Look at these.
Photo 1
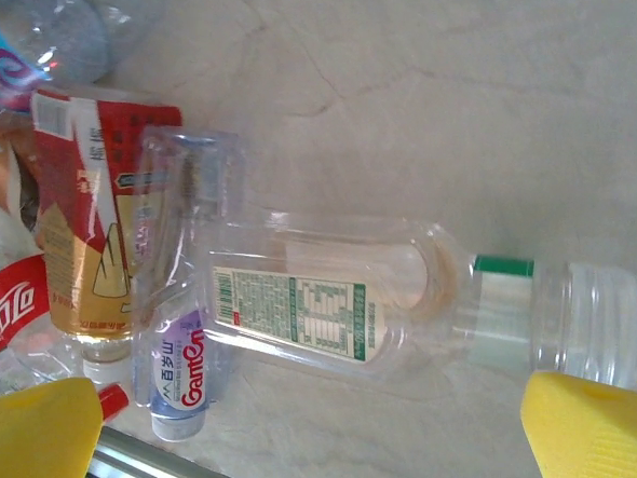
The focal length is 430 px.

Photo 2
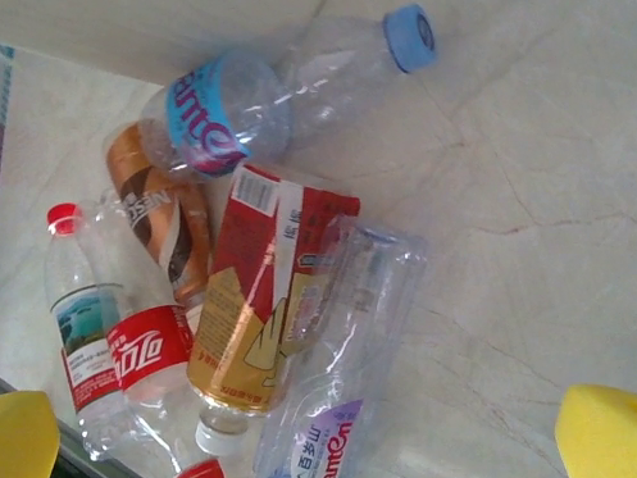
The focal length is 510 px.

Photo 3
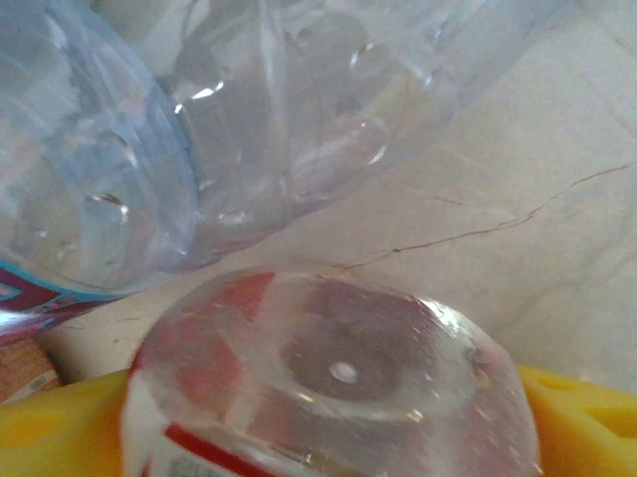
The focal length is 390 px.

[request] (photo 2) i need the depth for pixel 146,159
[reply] about 35.6 cm
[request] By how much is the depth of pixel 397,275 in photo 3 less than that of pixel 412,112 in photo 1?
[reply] 8.1 cm
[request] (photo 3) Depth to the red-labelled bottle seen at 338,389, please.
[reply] about 5.8 cm
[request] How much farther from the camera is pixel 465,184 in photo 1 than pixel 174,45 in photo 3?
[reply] 8.0 cm
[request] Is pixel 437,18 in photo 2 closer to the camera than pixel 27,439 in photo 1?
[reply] no
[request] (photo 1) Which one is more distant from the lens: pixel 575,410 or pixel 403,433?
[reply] pixel 403,433
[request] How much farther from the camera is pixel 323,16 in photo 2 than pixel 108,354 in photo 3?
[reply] 19.2 cm
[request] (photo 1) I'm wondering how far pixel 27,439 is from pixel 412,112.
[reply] about 17.1 cm
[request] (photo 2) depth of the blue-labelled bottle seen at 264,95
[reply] about 28.3 cm
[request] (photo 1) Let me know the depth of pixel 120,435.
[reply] about 34.8 cm
